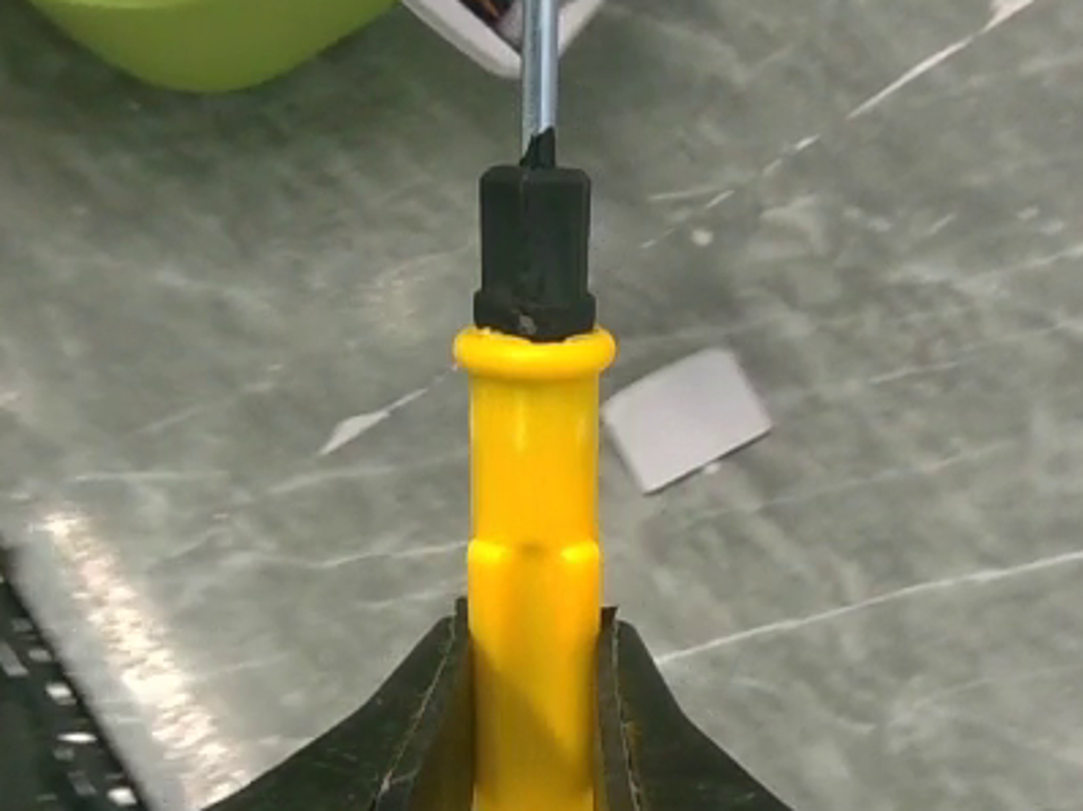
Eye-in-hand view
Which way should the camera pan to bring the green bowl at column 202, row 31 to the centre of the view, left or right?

left

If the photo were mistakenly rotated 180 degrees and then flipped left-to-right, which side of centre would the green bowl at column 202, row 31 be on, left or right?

left

